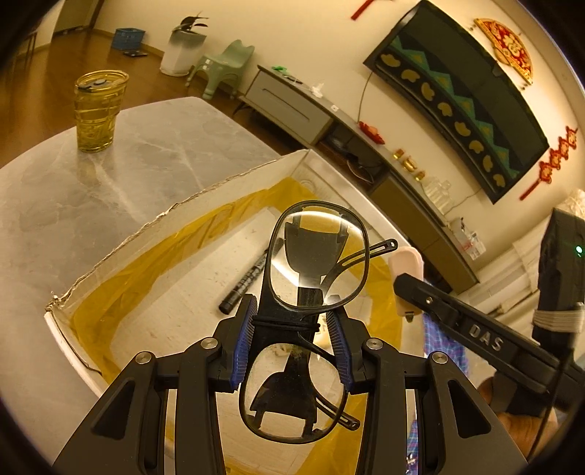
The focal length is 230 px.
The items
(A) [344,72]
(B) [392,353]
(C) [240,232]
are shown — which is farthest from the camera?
(A) [344,72]

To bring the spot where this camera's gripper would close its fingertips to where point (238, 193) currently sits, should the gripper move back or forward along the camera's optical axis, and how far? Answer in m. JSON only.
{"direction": "forward", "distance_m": 0.058}

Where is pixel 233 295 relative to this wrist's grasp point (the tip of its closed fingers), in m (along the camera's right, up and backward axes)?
(-0.059, -0.021, -0.097)

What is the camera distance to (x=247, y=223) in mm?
300

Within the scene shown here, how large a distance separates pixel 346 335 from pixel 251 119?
181.5cm

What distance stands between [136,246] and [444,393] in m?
0.151

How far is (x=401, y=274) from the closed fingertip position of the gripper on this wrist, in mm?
92

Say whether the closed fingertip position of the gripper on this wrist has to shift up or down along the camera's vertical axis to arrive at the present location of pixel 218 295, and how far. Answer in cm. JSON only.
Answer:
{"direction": "down", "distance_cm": 2.2}

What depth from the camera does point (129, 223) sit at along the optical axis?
8.31 inches

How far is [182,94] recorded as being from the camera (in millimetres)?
1313

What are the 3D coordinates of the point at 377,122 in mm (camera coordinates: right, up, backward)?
(638, 868, -1388)

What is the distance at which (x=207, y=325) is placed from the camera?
0.202 meters

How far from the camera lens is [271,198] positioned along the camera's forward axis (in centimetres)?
30.7

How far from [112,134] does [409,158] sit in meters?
1.719

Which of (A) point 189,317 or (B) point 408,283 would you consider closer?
(B) point 408,283

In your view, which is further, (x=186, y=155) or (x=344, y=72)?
(x=344, y=72)

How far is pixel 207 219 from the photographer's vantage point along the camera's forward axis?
0.166m

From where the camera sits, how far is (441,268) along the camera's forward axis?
1.406 metres

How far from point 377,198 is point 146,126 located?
1.339 m

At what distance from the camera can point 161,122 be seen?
0.333 m

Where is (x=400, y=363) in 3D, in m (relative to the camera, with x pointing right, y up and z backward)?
(0.039, -0.042, -0.063)

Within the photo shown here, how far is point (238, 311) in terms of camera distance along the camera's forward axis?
9.9 centimetres

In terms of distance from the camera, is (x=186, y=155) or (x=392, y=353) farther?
(x=186, y=155)

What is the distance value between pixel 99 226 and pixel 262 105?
1462mm

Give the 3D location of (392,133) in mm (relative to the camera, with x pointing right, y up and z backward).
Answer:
(752, 793, -1385)

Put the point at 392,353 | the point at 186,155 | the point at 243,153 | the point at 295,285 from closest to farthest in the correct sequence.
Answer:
the point at 392,353
the point at 295,285
the point at 186,155
the point at 243,153

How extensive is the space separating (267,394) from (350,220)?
0.323ft
